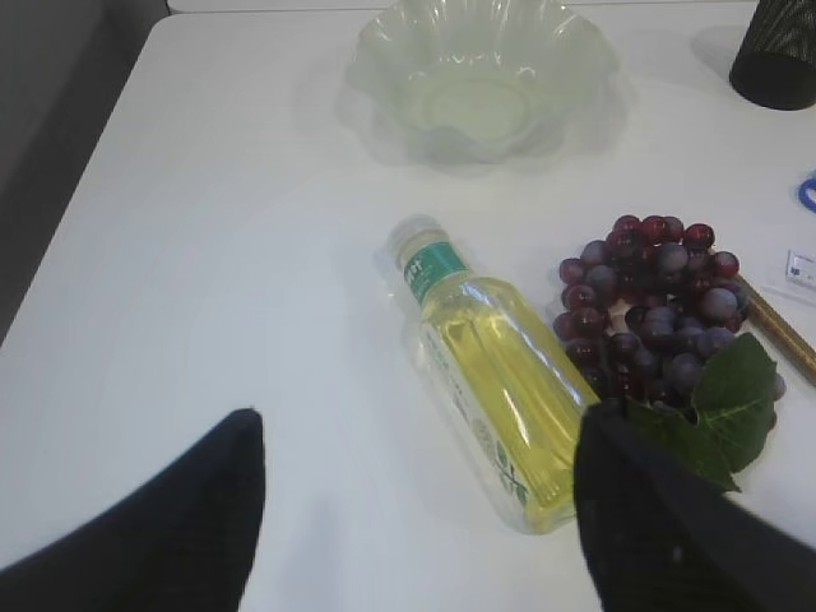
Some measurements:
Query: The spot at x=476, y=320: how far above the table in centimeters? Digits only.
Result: 6.0
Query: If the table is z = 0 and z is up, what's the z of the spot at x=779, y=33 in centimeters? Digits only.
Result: 6.2
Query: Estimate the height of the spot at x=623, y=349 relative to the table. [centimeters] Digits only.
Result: 2.9
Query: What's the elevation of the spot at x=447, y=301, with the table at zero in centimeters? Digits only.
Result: 5.6
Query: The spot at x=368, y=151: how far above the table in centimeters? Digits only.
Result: 0.0
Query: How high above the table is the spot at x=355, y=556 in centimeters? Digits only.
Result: 0.0
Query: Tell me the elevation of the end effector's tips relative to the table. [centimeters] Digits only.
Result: 23.5
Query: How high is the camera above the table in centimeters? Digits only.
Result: 35.0
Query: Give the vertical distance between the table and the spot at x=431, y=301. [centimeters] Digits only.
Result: 4.9
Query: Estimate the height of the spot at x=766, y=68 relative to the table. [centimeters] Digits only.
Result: 3.1
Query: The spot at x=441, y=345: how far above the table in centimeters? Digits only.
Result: 4.7
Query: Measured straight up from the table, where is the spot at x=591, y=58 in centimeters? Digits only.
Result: 4.7
